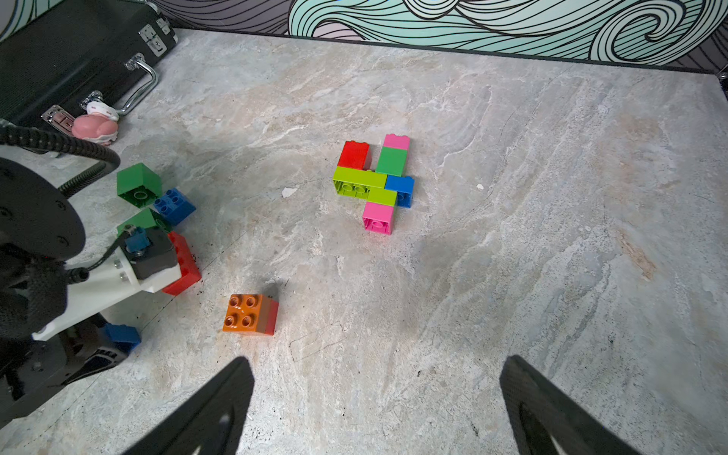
- If I stand where the camera is, which way do I move my hand to go from the orange brick at 248,308 to the green brick at 137,181, right or left? Format: JSON
- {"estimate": "left"}
- Treated as a south-up map, would the small blue brick at 173,206 lie to the north of the orange brick at 248,308? Format: JSON
- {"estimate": "no"}
- The orange brick at 248,308 is not as close as the green brick at 137,181 to which side edge of the photo, right or left? Format: JSON
- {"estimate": "left"}
